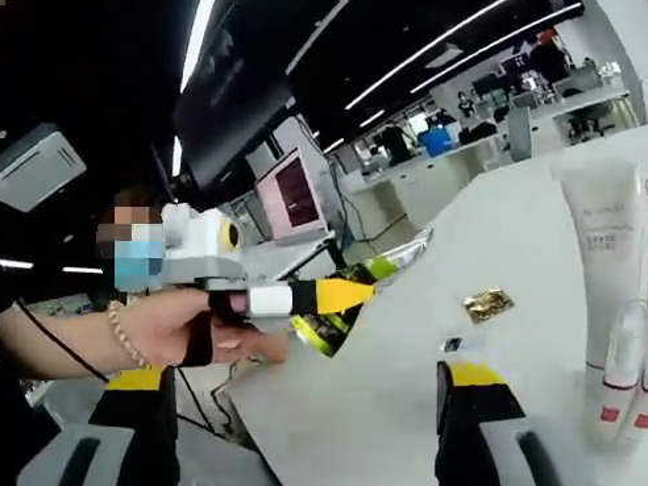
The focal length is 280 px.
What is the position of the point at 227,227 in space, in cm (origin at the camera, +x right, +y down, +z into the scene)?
(-8.9, -1.5, 24.5)

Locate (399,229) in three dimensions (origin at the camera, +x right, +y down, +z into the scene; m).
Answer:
(1.020, -0.177, 3.663)

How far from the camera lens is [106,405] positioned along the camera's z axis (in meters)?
0.058

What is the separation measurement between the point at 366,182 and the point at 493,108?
340.9cm

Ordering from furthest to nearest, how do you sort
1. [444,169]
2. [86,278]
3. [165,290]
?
[86,278], [444,169], [165,290]

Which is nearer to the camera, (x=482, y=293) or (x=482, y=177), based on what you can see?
(x=482, y=293)

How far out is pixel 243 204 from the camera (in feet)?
16.830

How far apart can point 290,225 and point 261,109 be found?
366 millimetres

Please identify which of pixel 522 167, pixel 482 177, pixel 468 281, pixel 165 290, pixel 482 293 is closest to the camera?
pixel 165 290

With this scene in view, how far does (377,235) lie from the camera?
12.721ft

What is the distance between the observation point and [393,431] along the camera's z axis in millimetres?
238

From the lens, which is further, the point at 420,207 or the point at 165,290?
the point at 420,207

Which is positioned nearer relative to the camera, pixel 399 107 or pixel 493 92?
pixel 493 92

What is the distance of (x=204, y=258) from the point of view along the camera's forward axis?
215 mm

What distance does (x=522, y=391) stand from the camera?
0.188 meters

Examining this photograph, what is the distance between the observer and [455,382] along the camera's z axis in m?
0.089

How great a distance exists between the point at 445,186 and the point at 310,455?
9.100 ft

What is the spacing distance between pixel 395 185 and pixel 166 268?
303.7 centimetres

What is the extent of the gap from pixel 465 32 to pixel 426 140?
3.459 metres

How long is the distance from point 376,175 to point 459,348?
3.853 metres

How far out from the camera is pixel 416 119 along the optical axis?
5.149 metres

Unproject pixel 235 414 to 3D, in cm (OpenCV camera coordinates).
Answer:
(-15.2, 30.4, 40.8)

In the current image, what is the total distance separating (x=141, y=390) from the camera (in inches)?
2.84
